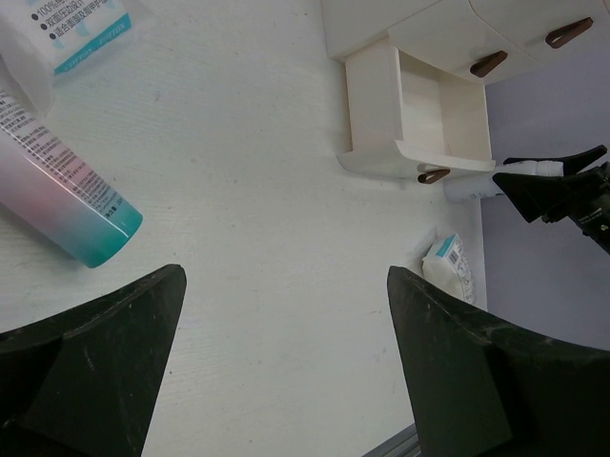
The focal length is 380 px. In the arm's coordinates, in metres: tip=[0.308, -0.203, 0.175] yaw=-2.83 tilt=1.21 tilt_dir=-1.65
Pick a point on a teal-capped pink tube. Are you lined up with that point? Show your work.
Teal-capped pink tube: at (50, 188)
Going straight down, the gripper lands at: (132, 281)
Offset right in the picture ≈ -0.062 m
Offset up in the picture ≈ 0.046 m
Picture right, in the arm's axes = (cos(yaw), sin(yaw)) = (cos(-2.83), sin(-2.83)) = (-0.952, -0.307)
Picture up, in the arm's axes = (-sin(yaw), cos(yaw)) = (0.307, -0.952)
Move = offset right * picture right + offset up * picture up = -0.062 * (-0.952, -0.307) + 0.046 * (0.307, -0.952) = (0.073, -0.025) m
Goal = tip + move = (0.308, -0.203) + (0.073, -0.025) = (0.381, -0.228) m
Distance to move = sqrt(0.073^2 + (-0.025)^2) = 0.077 m
Lined up (within 0.02 m)? 0.077 >= 0.02, so no
